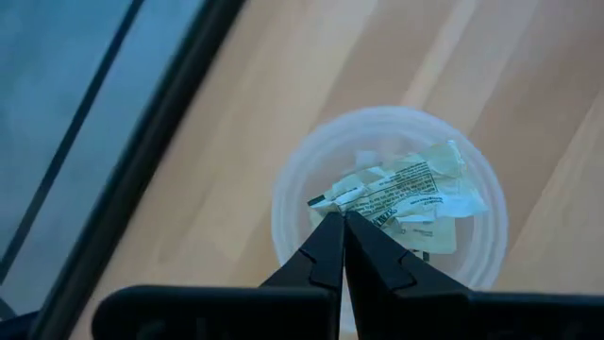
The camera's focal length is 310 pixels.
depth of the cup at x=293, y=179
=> Maybe 6 inches.
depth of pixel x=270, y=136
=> Maybe 9 inches.
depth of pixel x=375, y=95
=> Maybe 8 inches.
